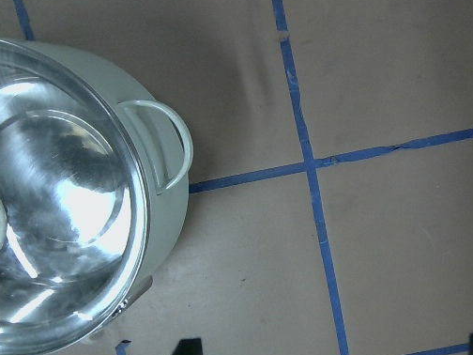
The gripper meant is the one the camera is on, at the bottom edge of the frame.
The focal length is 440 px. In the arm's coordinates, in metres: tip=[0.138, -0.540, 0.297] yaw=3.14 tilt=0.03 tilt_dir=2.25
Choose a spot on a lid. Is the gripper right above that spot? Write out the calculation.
Lid: at (71, 193)
Spot straight below the gripper: (307, 207)
Gap right in the image ≈ -0.224 m
Gap up in the image ≈ 0.025 m
Image right, in the arm's axes = (cos(yaw), sin(yaw)) = (cos(3.14), sin(3.14)) = (-1.000, 0.002)
Image up, in the arm's axes = (-sin(yaw), cos(yaw)) = (-0.002, -1.000)
Move = gap right × image right + gap up × image up = -0.224 × (-1.000, 0.002) + 0.025 × (-0.002, -1.000) = (0.224, -0.025) m
New position = tip + move = (0.138, -0.540) + (0.224, -0.025) = (0.362, -0.565) m
Length of the move = √(0.224² + (-0.025)²) = 0.225 m
Lined up (within 0.02 m)? 0.225 ≥ 0.02, so no
